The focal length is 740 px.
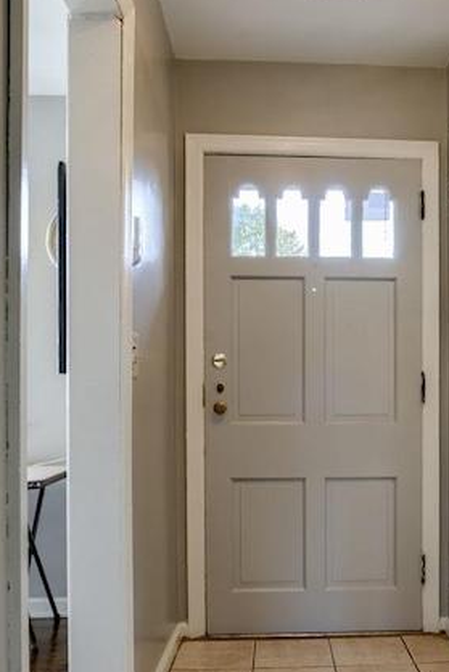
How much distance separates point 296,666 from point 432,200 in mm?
1911

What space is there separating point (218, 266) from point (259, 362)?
420mm

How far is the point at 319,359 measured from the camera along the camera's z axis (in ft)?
9.89

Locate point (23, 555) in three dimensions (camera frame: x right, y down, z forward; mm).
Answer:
(-303, 339, 1159)

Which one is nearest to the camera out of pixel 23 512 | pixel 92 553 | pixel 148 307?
pixel 23 512

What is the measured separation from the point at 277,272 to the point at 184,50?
91 centimetres

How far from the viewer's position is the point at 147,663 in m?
2.24

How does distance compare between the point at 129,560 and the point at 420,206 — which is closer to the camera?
the point at 129,560

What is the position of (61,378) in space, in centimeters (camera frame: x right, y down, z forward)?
(-69, 20, 335)

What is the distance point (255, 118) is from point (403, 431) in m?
1.40

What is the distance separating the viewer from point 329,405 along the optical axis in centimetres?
300

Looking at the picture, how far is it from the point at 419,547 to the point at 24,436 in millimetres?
2204

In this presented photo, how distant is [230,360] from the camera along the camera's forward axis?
304cm

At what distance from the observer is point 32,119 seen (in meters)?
3.52

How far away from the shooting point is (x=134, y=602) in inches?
80.6

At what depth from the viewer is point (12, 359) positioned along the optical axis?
1140 millimetres

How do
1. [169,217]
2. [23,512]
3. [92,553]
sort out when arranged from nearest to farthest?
[23,512]
[92,553]
[169,217]

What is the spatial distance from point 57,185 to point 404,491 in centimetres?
200

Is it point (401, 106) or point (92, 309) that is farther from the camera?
point (401, 106)

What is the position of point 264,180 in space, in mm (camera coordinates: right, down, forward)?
(175, -611, 3087)

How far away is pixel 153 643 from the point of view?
2.36 m

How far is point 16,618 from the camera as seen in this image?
1110 mm

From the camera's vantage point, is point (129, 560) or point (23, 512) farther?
point (129, 560)
